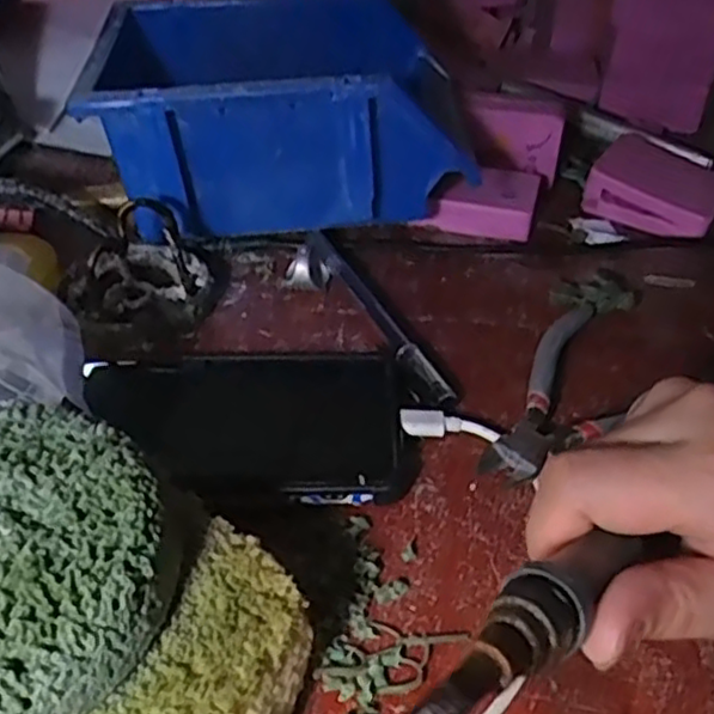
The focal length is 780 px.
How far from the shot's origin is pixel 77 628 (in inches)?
7.08

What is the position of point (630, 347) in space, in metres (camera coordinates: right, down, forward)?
(0.126, -0.004, 0.356)

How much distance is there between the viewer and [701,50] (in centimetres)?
49.8

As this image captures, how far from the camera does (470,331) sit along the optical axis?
36.4 centimetres

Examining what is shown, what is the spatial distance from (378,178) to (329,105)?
0.05 meters

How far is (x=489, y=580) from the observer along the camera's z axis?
0.26 meters

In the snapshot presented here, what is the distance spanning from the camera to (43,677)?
17.4 cm

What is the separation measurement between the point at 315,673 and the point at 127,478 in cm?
8.1

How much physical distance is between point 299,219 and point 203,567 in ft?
0.78

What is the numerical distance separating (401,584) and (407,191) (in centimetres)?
20.1

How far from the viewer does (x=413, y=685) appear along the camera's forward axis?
231 millimetres

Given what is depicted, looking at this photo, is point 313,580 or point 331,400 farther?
point 331,400

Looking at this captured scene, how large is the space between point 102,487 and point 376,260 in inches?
9.05

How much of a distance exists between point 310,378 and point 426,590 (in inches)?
4.32

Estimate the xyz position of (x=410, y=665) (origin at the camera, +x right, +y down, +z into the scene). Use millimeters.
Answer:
(16, 95, 235)

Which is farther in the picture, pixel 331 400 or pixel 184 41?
pixel 184 41

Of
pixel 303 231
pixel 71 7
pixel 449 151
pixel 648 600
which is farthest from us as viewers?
pixel 71 7

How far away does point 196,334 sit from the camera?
1.182 feet

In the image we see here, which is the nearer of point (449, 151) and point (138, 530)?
point (138, 530)

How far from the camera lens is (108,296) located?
36.9 cm

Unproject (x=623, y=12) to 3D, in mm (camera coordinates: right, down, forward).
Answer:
(165, -212, 486)

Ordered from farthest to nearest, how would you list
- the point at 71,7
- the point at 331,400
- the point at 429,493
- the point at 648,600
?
the point at 71,7, the point at 331,400, the point at 429,493, the point at 648,600

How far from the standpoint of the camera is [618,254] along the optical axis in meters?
0.41
